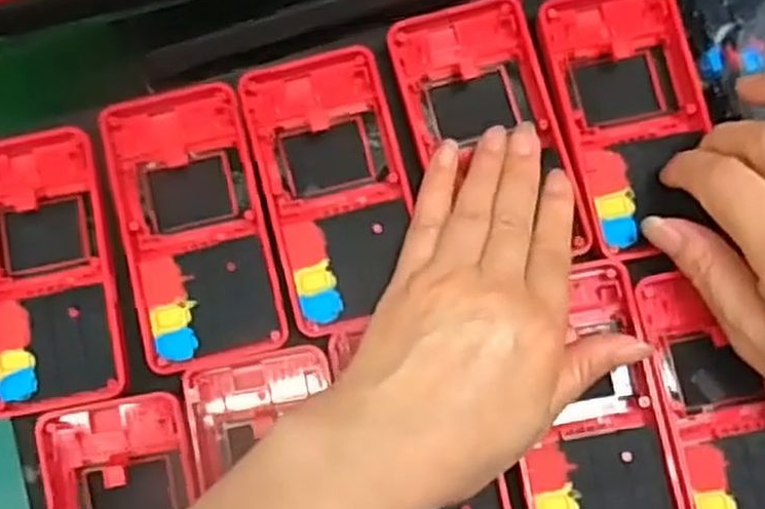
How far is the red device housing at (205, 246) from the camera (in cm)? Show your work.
Endpoints: (165, 93), (221, 363)
Real size ≈ 12.2 cm
Size in pixels = √((221 - 165)² + (363 - 93)²) = 276 px
Focal length ≈ 810 px
Depth = focal length · real size / size in pixels = 810 · 12.2 / 276 = 35.8 cm
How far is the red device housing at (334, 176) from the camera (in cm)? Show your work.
Endpoints: (280, 63), (352, 341)
Real size ≈ 12.9 cm
Size in pixels = √((352 - 280)² + (341 - 63)²) = 287 px
Depth = focal length · real size / size in pixels = 810 · 12.9 / 287 = 36.4 cm
